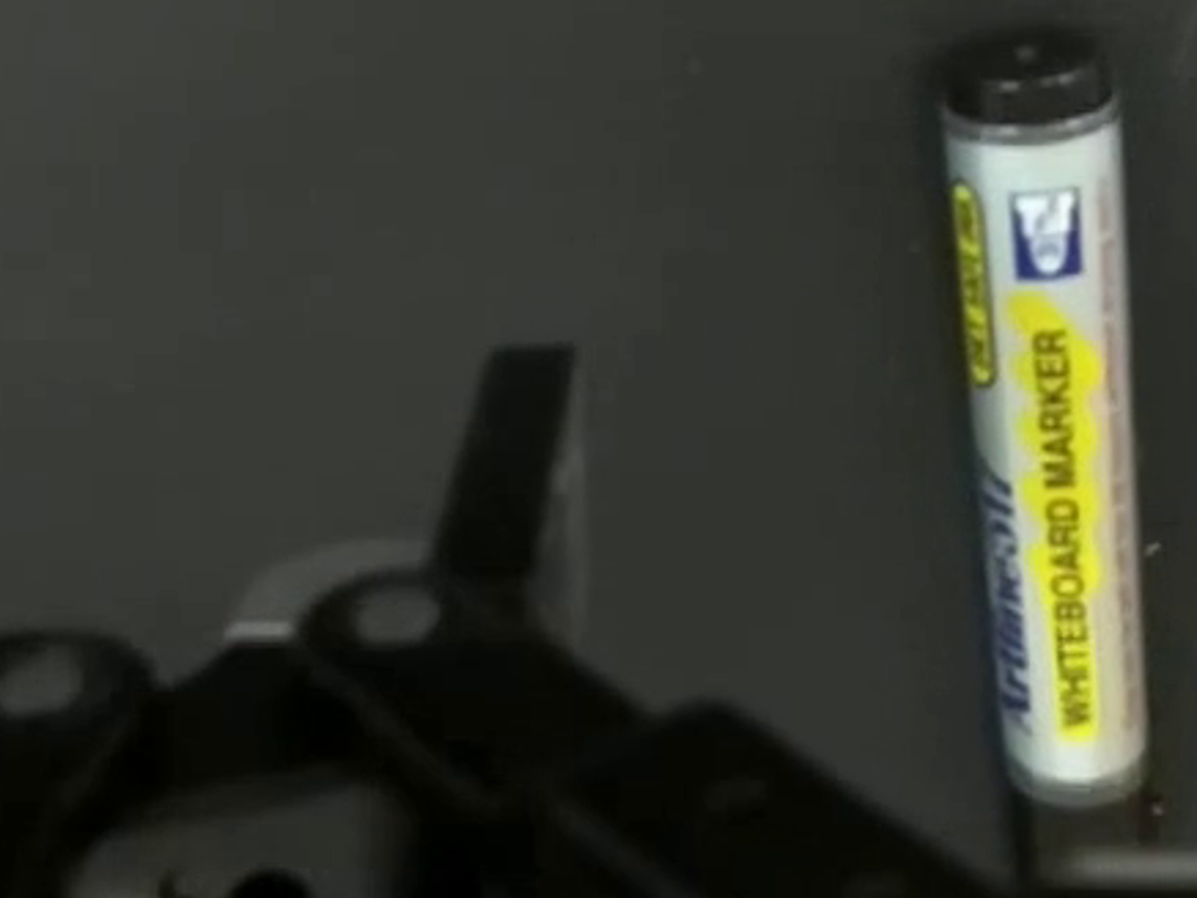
How wide is the black marker, for grasping purposes (inches)?
0.7
